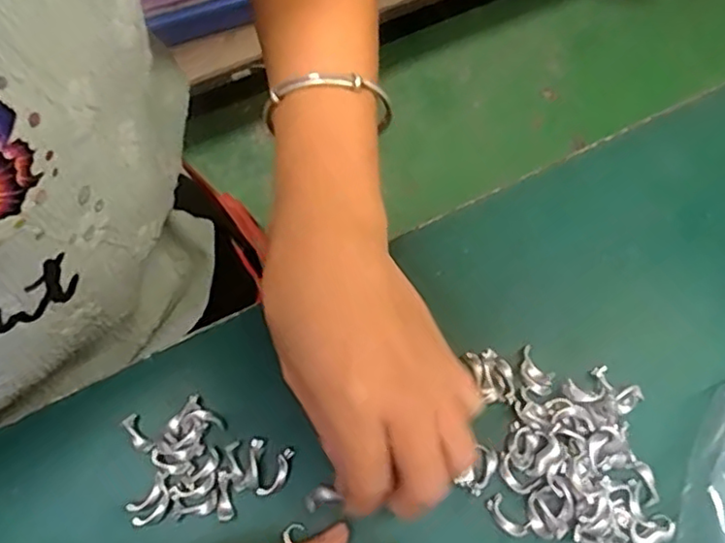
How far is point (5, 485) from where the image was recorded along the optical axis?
0.30 m

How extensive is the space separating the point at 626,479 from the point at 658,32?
3.814 ft

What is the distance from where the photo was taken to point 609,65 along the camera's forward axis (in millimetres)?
1170

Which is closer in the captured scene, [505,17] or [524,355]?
[524,355]

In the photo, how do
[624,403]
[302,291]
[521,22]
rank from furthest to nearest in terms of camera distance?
[521,22], [624,403], [302,291]

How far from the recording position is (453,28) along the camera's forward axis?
1147 mm

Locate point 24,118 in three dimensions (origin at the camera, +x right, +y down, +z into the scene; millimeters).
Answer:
(-104, -48, 195)

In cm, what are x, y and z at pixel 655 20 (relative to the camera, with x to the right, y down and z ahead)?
(58.8, -50.2, 116.5)

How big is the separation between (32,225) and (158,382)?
10.6 cm

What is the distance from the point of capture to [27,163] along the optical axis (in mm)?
203

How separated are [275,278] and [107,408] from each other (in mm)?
109

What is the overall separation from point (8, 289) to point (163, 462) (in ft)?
0.33

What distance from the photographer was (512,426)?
11.10 inches

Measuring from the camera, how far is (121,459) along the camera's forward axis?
293 mm

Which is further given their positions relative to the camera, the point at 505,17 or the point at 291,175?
the point at 505,17

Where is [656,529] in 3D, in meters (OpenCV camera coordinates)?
(0.123, 0.106, 0.264)

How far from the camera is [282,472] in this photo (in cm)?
28.2

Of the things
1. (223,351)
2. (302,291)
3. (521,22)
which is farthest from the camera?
(521,22)

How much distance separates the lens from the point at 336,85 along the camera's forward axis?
291 millimetres

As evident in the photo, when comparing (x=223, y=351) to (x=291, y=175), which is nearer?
(x=291, y=175)

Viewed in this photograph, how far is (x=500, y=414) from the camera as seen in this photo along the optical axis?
0.29 metres

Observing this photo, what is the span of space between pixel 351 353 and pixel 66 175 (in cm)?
12.0

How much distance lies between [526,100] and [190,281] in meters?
0.90
